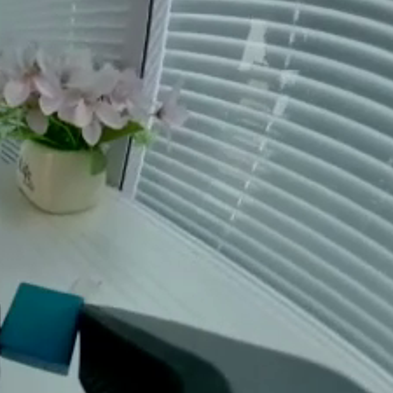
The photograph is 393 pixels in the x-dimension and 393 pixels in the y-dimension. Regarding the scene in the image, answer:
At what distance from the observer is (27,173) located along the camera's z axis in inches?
10.17

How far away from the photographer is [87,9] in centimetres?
34.2

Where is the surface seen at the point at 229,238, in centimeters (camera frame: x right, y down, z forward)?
(4.3, 5.3, 37.1)

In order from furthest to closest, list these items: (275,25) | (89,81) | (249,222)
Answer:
(249,222) > (275,25) > (89,81)

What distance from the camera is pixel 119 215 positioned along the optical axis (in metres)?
0.321

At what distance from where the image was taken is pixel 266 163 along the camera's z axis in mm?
328

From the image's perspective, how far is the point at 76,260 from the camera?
0.232 m

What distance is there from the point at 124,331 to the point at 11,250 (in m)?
0.195

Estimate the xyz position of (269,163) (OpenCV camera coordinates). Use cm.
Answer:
(8.3, -3.6, 32.5)

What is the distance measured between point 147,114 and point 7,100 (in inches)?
5.43

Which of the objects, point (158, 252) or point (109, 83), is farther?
point (158, 252)

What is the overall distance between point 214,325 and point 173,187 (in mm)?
202

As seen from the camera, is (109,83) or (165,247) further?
(165,247)

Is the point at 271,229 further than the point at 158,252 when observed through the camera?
Yes

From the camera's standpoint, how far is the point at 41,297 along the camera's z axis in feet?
0.293

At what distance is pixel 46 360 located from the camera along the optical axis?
79 millimetres

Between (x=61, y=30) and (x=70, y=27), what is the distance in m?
0.024

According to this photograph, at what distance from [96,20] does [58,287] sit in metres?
0.381

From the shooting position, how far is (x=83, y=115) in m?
0.204

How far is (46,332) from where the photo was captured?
8.4 centimetres

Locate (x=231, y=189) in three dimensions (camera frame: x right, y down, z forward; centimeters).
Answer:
(4.3, -0.8, 35.4)

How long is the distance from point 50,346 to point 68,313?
1.5cm

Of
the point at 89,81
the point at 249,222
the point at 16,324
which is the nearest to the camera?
the point at 16,324
